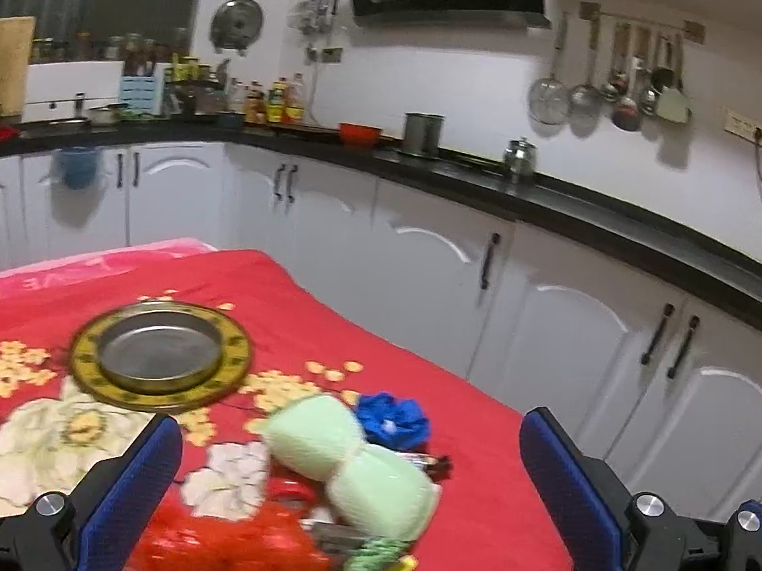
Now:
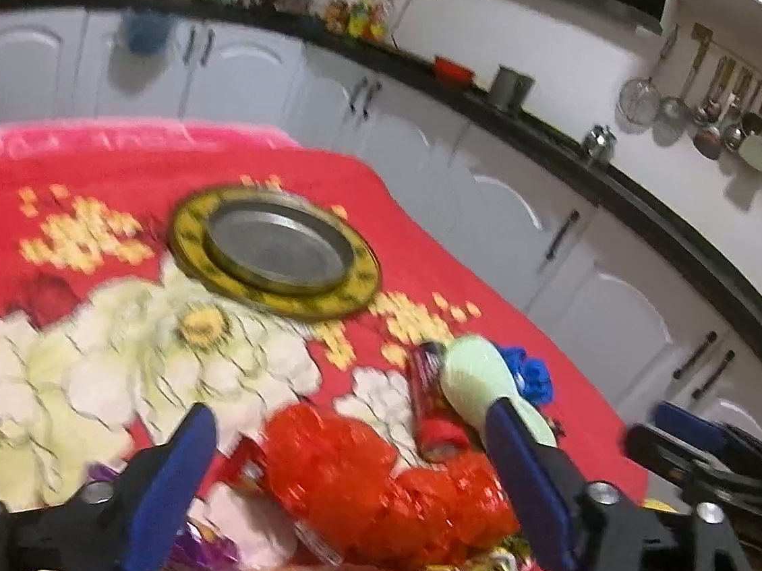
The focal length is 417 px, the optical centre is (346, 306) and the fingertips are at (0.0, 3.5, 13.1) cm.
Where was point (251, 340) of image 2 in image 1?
[122, 433]
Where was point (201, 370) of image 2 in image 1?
[81, 460]
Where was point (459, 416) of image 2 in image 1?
[297, 472]
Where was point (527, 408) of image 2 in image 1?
[381, 453]
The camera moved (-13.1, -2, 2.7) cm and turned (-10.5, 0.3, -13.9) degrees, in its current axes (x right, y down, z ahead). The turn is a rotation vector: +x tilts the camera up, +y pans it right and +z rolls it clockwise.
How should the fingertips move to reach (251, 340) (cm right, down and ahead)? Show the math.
Match in image 1: (122, 433)
Lens distortion: too large to triangulate
Depth ≈ 26.9 cm
Right of the camera = (x - centre x) × depth / focal length = (251 - 346) × 26.9 / 417 = -6.1 cm
Down from the camera = (y - centre y) × depth / focal length = (340 - 306) × 26.9 / 417 = 2.2 cm
From the fingertips = (right, down, depth) - fingertips = (-6.1, 2.2, 26.9) - (0.0, 3.5, 13.1) = (-6.1, -1.3, 13.8) cm
Would closing now pinch that exact spot? no
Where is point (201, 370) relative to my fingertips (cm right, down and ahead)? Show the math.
Match in image 1: (81, 460)
Lens distortion: too large to triangulate
Depth ≈ 23.5 cm
Right of the camera ≈ -8.6 cm
Down from the camera ≈ 3.8 cm
From the fingertips = (right, down, depth) - fingertips = (-8.6, 3.8, 23.5) - (0.0, 3.5, 13.1) = (-8.6, 0.3, 10.4) cm
Would closing now pinch that exact spot? no
